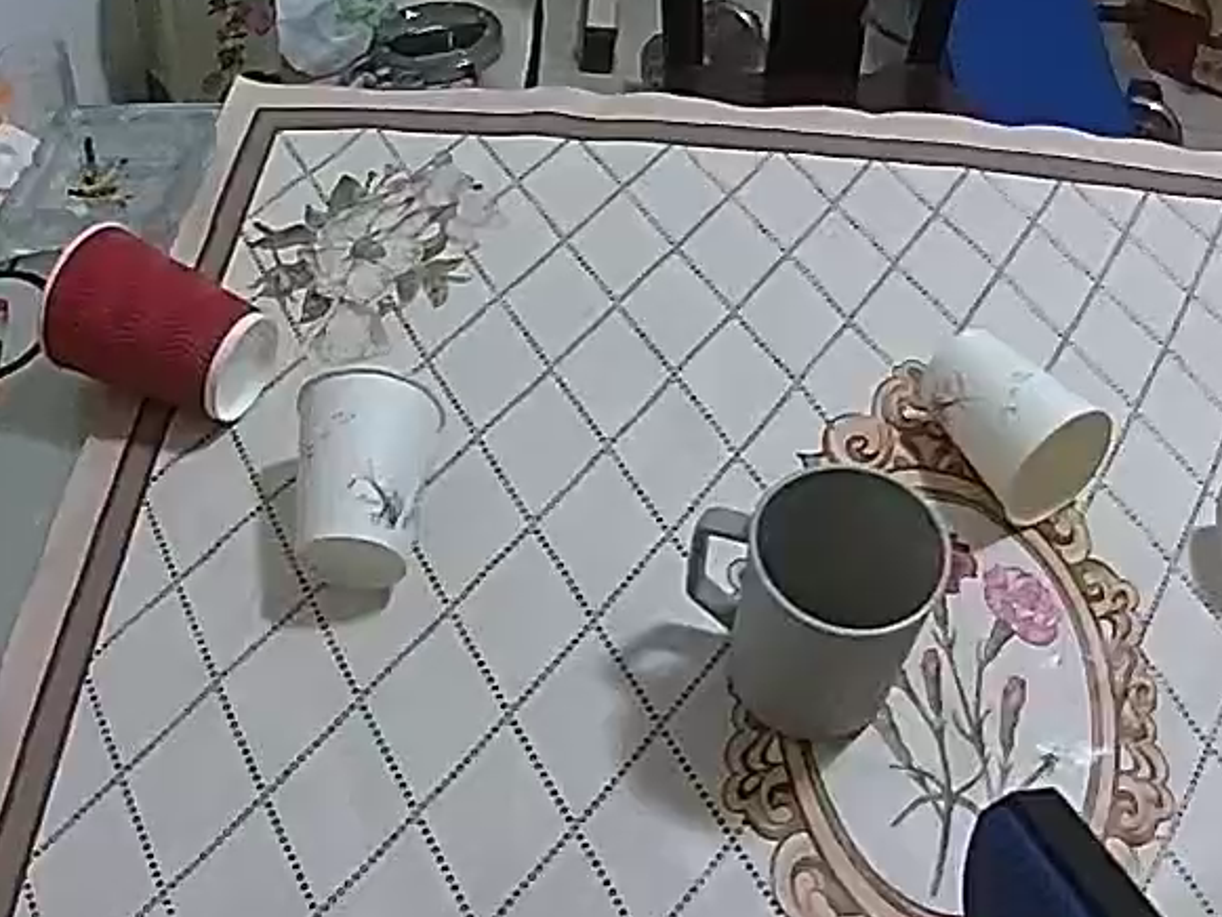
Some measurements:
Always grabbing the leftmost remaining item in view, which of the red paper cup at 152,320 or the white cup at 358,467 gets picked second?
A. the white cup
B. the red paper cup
A
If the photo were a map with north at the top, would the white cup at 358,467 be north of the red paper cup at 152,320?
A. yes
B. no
B
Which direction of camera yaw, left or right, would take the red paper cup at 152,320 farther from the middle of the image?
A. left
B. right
B
